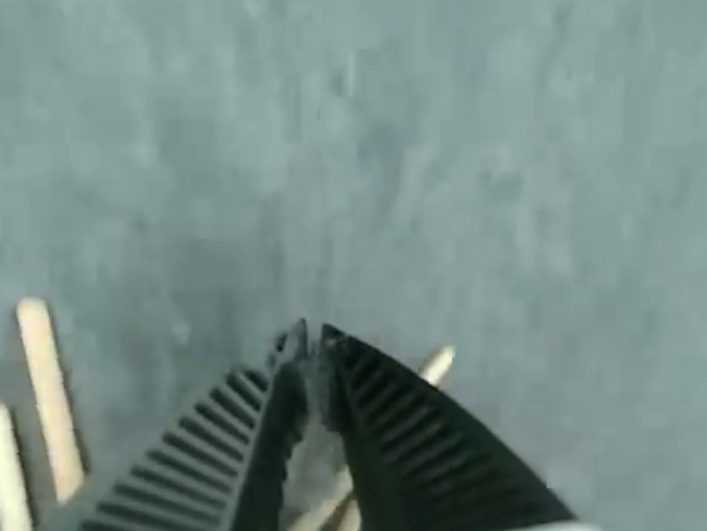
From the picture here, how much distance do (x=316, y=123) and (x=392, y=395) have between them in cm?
8.3

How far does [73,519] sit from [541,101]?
18.4 centimetres

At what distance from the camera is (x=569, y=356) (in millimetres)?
237

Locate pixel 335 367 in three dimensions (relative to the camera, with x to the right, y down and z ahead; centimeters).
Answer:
(-0.3, 1.8, 12.2)

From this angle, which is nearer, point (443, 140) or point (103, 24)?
point (103, 24)

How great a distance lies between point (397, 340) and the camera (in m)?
0.19

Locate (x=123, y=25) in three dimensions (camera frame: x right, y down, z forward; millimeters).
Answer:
(-49, -51, 140)

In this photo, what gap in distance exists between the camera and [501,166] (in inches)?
8.20

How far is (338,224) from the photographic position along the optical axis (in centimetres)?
17.6

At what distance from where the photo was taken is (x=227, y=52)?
0.505 feet

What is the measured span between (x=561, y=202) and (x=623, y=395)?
0.279 ft

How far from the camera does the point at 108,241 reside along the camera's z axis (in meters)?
0.14

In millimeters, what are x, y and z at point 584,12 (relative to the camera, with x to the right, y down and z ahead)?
(78, -86, 224)

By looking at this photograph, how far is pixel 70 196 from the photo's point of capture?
0.453ft

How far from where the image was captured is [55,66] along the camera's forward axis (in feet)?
0.44

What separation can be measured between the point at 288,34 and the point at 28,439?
0.11 metres

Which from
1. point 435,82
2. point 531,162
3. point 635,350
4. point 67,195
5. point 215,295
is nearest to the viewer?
point 67,195

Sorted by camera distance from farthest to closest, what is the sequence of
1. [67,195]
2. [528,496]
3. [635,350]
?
[635,350]
[67,195]
[528,496]

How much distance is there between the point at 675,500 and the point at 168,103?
0.27 m

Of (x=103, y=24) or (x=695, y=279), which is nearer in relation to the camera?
(x=103, y=24)

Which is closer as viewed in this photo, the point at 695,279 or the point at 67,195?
the point at 67,195

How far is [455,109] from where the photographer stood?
195mm

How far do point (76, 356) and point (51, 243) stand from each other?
2.4cm
